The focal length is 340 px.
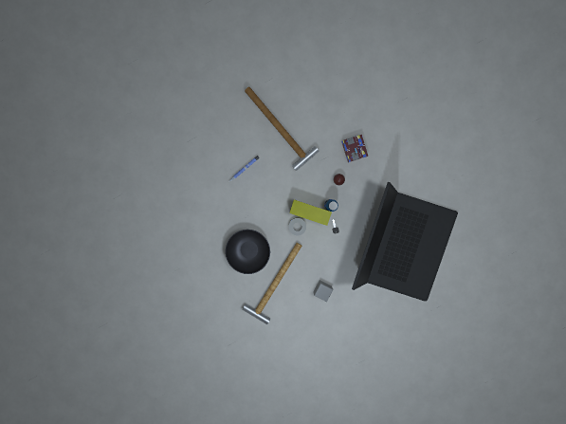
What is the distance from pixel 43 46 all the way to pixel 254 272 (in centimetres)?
113.3

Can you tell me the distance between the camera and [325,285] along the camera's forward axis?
1.237m

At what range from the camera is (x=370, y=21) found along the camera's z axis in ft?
4.034

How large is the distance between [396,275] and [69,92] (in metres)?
1.389

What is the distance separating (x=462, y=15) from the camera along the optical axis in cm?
122.2

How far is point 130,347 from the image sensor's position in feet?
4.278

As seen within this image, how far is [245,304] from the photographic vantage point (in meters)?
1.265

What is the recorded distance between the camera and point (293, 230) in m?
1.251

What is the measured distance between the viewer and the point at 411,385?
1289 mm

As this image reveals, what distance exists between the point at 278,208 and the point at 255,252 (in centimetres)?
18.8

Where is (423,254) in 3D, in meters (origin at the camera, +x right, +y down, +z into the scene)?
(0.522, 0.160, 1.253)

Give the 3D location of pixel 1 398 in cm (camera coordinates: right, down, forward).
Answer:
(-109.8, 73.0, 132.4)

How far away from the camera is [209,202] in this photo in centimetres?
127.2

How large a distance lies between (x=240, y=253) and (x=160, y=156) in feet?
1.530

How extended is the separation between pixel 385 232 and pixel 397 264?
12.7 cm

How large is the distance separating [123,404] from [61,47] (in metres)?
1.365

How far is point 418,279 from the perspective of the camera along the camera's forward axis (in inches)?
49.52

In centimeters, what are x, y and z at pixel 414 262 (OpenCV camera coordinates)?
(49.1, 18.9, 125.5)
